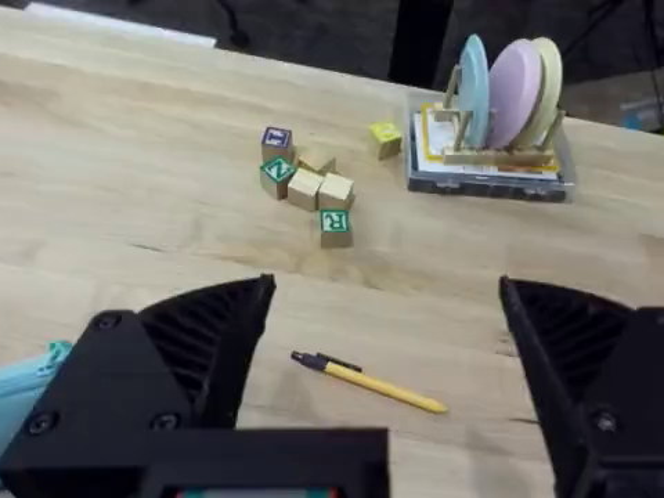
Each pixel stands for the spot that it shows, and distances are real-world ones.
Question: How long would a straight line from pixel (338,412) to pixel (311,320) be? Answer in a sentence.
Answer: The distance of pixel (338,412) from pixel (311,320) is about 91 mm.

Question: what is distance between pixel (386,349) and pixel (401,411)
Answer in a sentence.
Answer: The straight-line distance between pixel (386,349) and pixel (401,411) is 59 mm.

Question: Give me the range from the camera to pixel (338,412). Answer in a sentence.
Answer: The distance from the camera to pixel (338,412) is 445 mm.

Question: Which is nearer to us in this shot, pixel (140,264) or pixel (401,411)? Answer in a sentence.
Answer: Between pixel (140,264) and pixel (401,411), the one closer to the camera is pixel (401,411).

